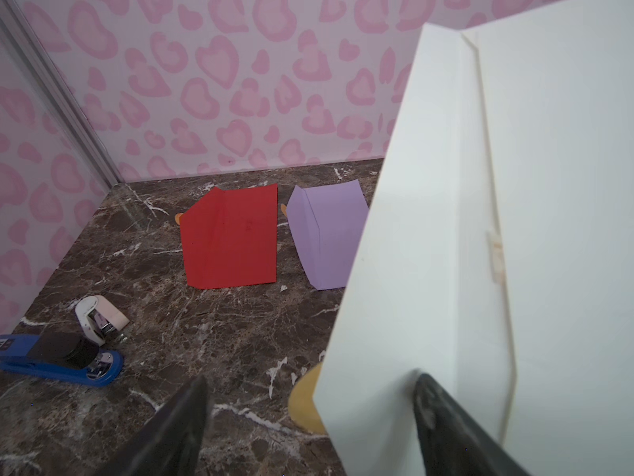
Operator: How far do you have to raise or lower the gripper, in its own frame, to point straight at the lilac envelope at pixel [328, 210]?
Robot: Down: 3.3 inches
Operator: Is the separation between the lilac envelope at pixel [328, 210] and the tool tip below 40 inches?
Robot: Yes
